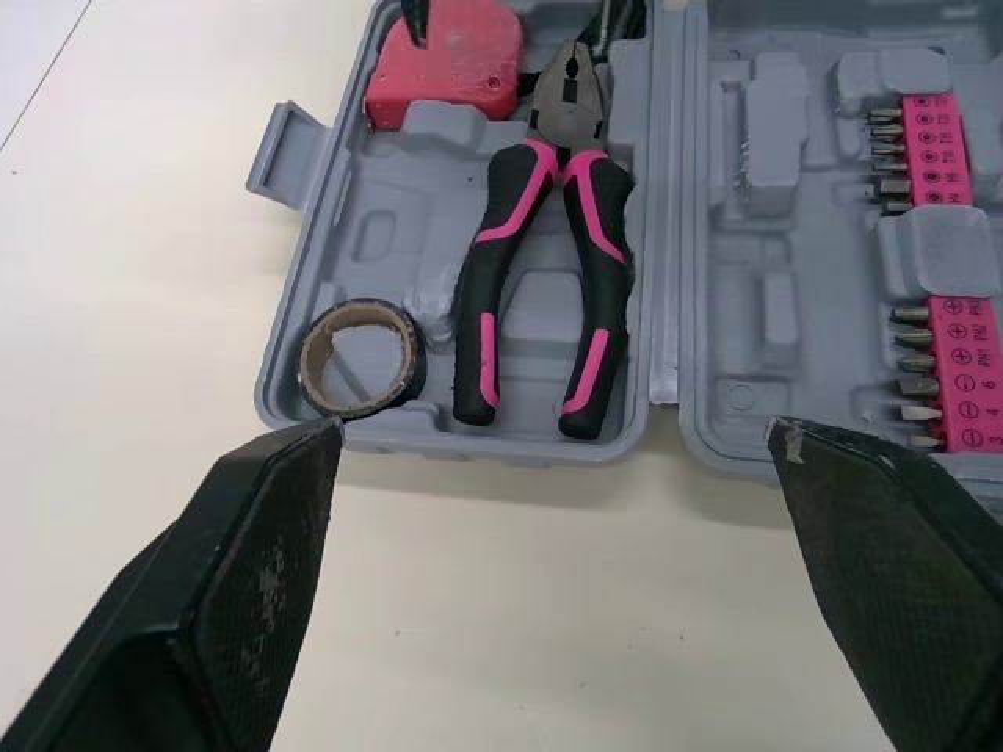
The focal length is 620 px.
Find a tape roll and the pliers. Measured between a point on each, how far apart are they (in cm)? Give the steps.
Tape roll: at (364, 312), depth ≈ 20.4 cm
Pliers: at (566, 116), depth ≈ 22.1 cm
Gap in the image plane ≈ 10.0 cm
Depth gap = 22.1 - 20.4 = 1.7 cm
Total distance = √(gap in the image plane² + depth gap²) = √(10.0² + 1.7²) = 10.1 cm
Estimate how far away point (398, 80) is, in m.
0.235
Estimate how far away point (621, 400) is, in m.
0.184
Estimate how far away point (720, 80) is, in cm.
22.3
